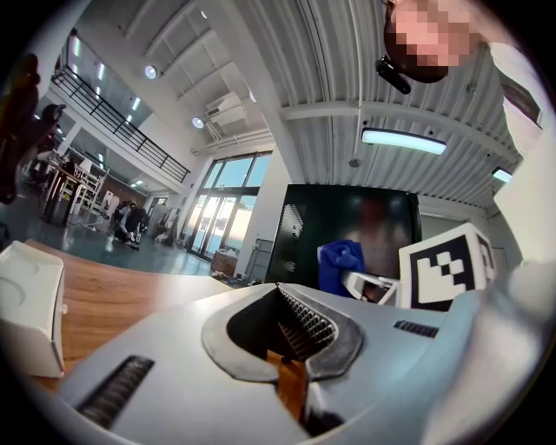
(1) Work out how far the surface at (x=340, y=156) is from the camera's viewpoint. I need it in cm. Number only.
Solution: 211.0
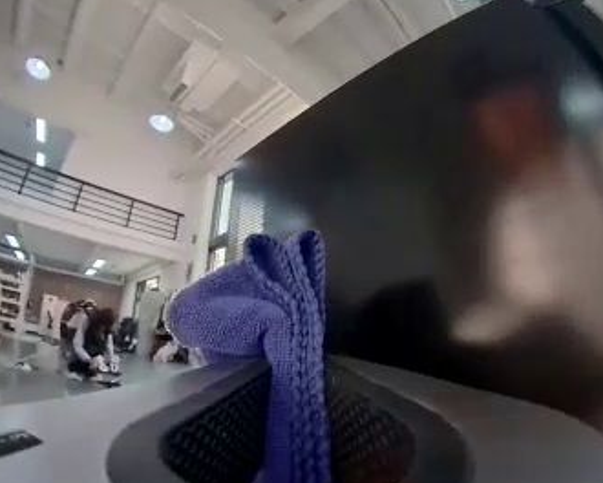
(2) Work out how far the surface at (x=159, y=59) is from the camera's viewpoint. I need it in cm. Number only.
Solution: 478.2
